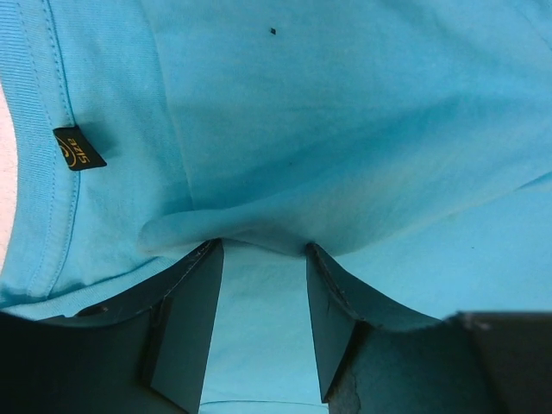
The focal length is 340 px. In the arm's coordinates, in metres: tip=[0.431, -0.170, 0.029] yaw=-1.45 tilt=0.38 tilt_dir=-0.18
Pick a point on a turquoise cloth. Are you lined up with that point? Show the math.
Turquoise cloth: at (345, 129)
Spot straight below the gripper: (262, 245)
Error right in the picture ≈ 0.033 m
Error up in the picture ≈ 0.050 m
Picture right, in the arm's axes = (cos(yaw), sin(yaw)) = (cos(-1.45), sin(-1.45)) = (0.121, -0.993)
Picture up, in the arm's axes = (-sin(yaw), cos(yaw)) = (0.993, 0.121)
Move = error right × picture right + error up × picture up = 0.033 × (0.121, -0.993) + 0.050 × (0.993, 0.121) = (0.054, -0.027) m
Target = tip + move = (0.431, -0.170) + (0.054, -0.027) = (0.485, -0.197) m
Distance to move = √(0.054² + (-0.027)²) = 0.060 m
Lined up (within 0.02 m)? 0.060 ≥ 0.02, so no
